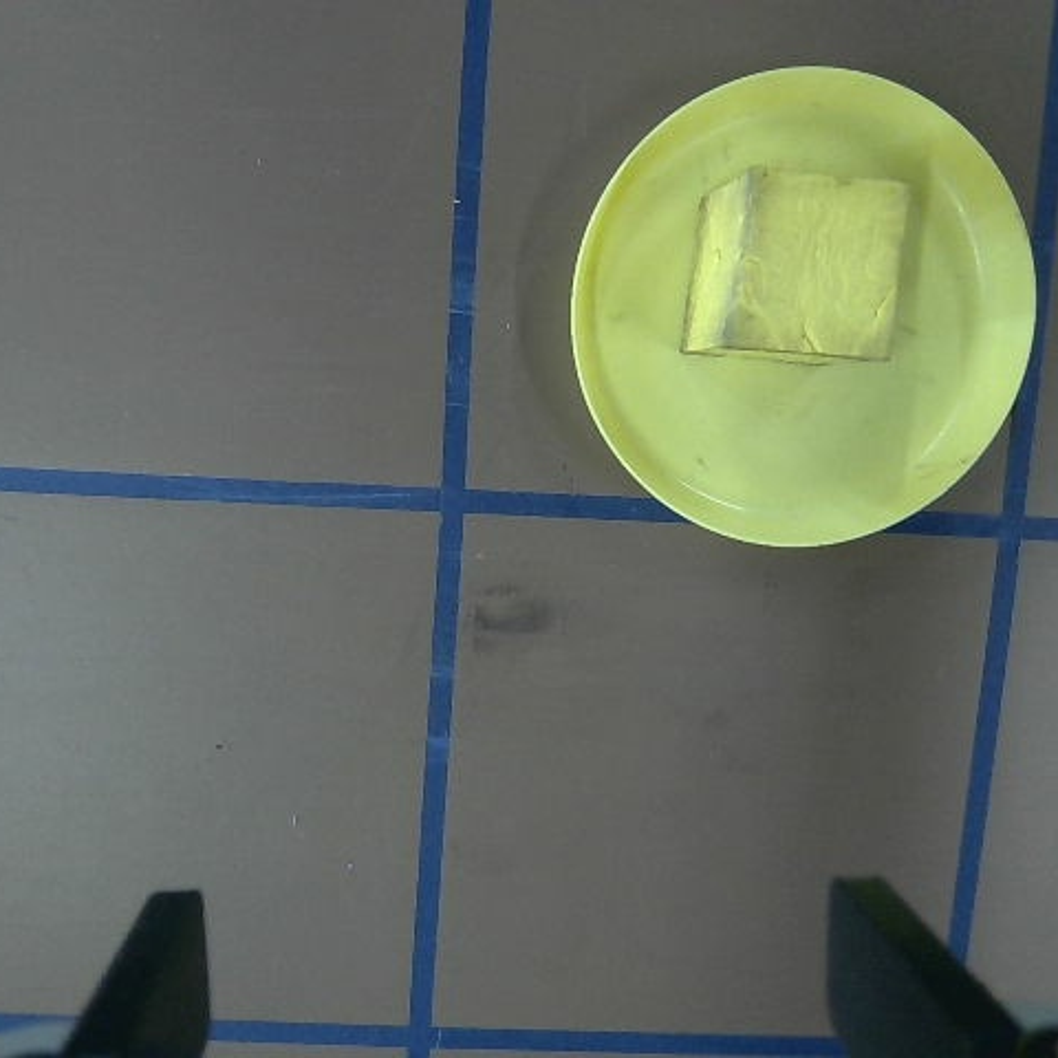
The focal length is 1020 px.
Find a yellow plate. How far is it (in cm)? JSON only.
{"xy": [772, 452], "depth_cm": 42.2}
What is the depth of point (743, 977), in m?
0.453
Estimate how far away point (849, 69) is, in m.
0.391
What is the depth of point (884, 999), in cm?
12.6
